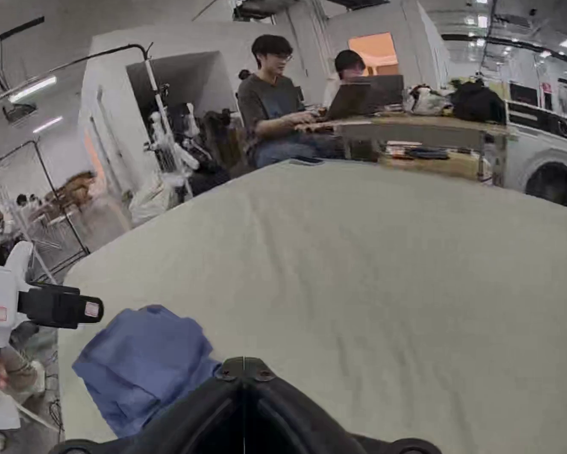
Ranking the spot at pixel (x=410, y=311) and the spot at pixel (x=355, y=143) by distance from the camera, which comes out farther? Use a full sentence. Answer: Of the spot at pixel (x=410, y=311) and the spot at pixel (x=355, y=143), the one sitting further away is the spot at pixel (x=355, y=143).
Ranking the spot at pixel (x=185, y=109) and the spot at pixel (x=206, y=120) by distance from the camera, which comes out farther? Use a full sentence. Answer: Of the spot at pixel (x=185, y=109) and the spot at pixel (x=206, y=120), the one sitting further away is the spot at pixel (x=206, y=120).
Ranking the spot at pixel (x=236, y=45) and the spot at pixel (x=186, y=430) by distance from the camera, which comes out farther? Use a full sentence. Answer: Of the spot at pixel (x=236, y=45) and the spot at pixel (x=186, y=430), the one sitting further away is the spot at pixel (x=236, y=45).
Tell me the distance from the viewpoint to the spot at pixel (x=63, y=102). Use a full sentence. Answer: The distance from the camera to the spot at pixel (x=63, y=102) is 3.61m.
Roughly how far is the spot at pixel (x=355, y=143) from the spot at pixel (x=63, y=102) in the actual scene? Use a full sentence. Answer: The segment joining the spot at pixel (x=355, y=143) and the spot at pixel (x=63, y=102) has a length of 6.37m.
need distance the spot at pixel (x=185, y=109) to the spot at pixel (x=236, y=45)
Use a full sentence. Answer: Between the spot at pixel (x=185, y=109) and the spot at pixel (x=236, y=45), the distance is 2.79m.
